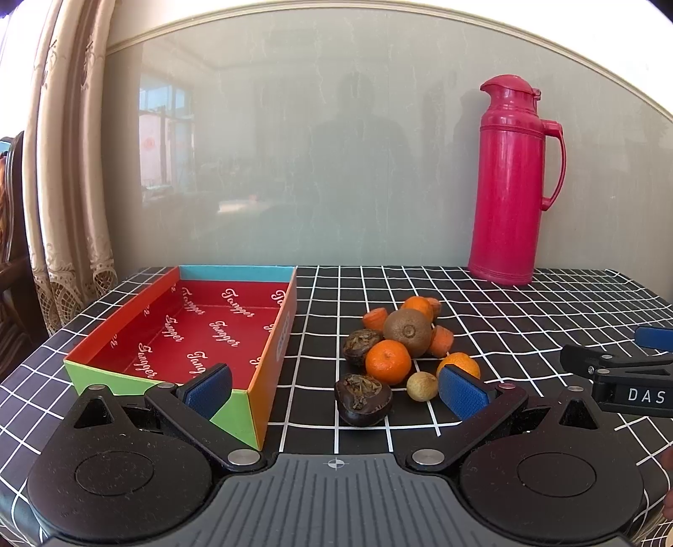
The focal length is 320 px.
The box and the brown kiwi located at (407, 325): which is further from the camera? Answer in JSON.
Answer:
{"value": "box"}
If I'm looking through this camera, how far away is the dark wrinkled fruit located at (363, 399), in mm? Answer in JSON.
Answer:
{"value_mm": 212}
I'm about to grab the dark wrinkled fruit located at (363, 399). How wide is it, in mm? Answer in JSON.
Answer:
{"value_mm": 40}
